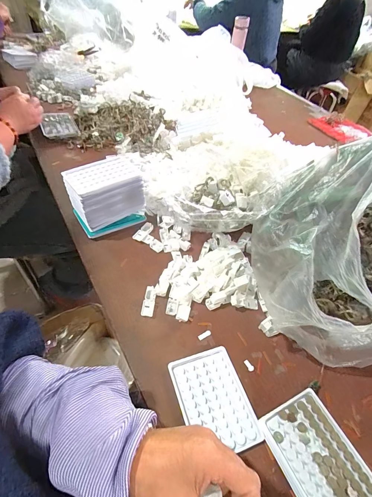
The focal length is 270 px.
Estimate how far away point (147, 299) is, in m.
0.465
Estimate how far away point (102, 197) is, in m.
0.511
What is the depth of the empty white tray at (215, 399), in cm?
38.5
